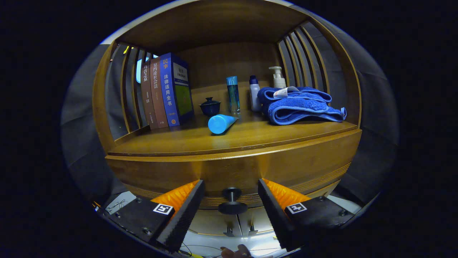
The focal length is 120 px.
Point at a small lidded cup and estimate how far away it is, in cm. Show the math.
Pixel: (210, 106)
Endpoints: (202, 102), (219, 112)
Size in the image = sqrt((219 - 202)^2 + (112 - 102)^2) = 20 px
Real size ≈ 6.5 cm
Depth = focal length * real size / size in the image = 120 * 6.5 / 20 = 39.0 cm
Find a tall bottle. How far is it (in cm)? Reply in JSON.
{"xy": [233, 94], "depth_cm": 36.6}
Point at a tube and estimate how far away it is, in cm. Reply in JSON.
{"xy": [220, 123], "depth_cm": 18.4}
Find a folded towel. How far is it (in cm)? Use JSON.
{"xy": [300, 105], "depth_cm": 17.7}
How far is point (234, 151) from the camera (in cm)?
13.3
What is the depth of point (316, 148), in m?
0.121
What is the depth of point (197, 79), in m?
0.434
